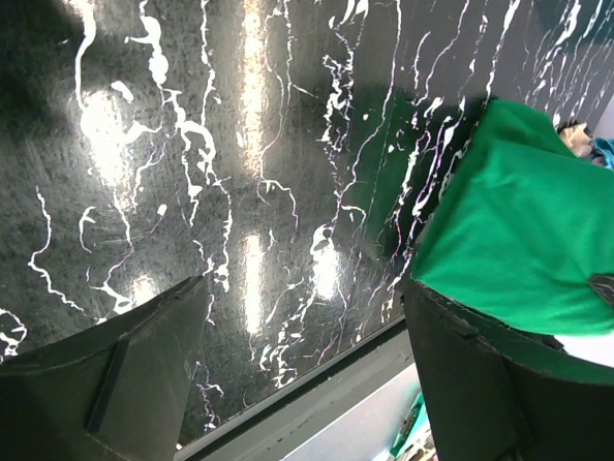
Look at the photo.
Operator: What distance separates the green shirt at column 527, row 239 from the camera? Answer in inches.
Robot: 14.5 in
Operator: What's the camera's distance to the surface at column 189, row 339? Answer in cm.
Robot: 12.9 cm
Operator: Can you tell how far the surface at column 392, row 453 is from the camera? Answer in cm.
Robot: 92.1 cm
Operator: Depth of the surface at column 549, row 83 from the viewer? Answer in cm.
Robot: 44.8 cm
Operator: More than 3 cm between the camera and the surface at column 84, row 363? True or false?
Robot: true
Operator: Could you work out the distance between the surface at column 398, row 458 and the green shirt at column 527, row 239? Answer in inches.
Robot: 30.7 in
